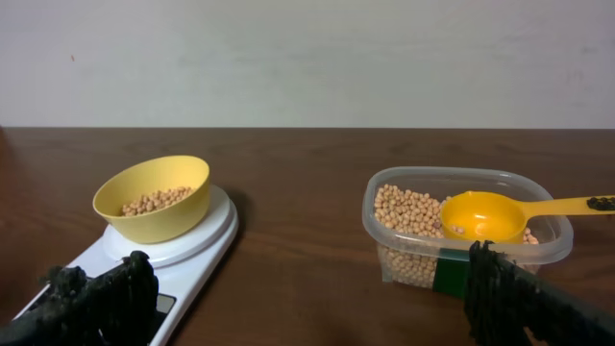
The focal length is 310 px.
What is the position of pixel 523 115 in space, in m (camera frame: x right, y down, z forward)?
(0.385, -0.098, 0.544)

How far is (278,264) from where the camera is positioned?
33.0cm

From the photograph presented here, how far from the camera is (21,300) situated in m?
0.327

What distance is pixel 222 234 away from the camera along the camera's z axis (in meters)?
0.341

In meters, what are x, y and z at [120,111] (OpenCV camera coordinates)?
(-0.434, -0.140, 0.731)

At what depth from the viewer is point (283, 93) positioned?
0.620m

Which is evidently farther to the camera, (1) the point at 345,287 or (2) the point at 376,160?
(2) the point at 376,160

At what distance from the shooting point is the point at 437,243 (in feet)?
0.780

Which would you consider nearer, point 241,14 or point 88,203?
point 88,203

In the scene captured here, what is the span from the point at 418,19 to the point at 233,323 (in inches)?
20.12

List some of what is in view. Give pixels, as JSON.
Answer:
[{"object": "clear plastic tub", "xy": [408, 264]}]

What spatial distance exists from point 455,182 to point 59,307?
32.7cm

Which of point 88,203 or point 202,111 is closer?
point 88,203

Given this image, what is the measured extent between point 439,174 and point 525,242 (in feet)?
0.312

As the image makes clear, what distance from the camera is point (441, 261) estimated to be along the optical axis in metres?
0.249

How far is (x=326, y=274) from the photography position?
1.021 ft

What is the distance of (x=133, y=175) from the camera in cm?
36.5

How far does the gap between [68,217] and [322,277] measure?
0.393 metres
